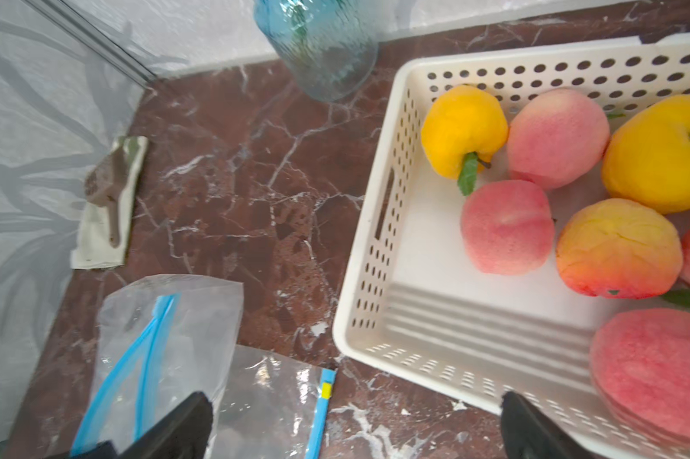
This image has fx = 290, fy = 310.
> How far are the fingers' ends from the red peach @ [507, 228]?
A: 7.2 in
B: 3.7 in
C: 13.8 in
A: 7.2 in
